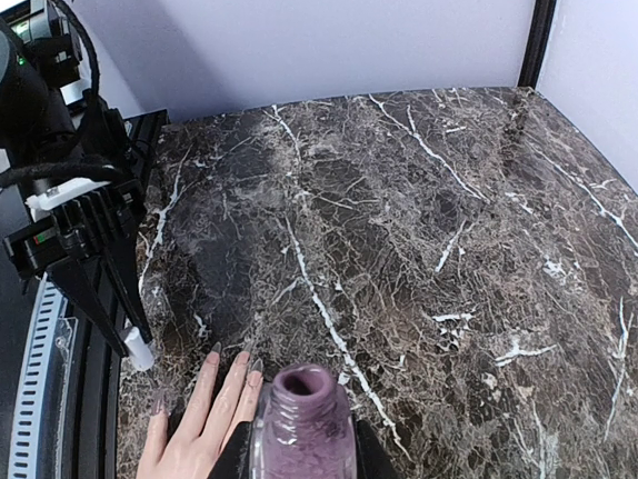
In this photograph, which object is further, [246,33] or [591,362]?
[246,33]

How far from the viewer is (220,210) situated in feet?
1.45

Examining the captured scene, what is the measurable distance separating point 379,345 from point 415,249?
0.383 feet

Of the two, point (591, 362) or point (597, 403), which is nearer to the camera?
point (597, 403)

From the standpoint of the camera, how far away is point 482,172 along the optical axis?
18.64 inches

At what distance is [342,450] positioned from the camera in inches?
2.59

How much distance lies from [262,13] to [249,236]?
0.38 meters

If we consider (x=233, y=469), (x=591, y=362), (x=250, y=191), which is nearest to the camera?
(x=233, y=469)

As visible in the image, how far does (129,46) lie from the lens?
51.7cm

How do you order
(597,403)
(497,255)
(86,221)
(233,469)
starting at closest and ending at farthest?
1. (233,469)
2. (86,221)
3. (597,403)
4. (497,255)

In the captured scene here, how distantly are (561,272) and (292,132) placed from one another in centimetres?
40.3

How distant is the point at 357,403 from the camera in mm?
291

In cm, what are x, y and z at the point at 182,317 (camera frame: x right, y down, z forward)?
(-13.1, 7.5, 34.8)

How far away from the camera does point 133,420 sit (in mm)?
279

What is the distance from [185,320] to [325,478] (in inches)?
12.36

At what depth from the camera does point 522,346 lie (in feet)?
1.03

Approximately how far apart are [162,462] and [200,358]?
0.344 feet

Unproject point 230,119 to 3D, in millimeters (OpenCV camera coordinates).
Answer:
(-140, -192, 577)

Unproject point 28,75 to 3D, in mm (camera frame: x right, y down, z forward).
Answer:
(-163, -95, 158)

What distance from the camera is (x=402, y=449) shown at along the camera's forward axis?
26.4 centimetres

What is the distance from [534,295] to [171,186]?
0.45 meters

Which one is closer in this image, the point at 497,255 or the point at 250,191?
the point at 497,255

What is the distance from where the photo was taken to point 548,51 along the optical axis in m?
0.61
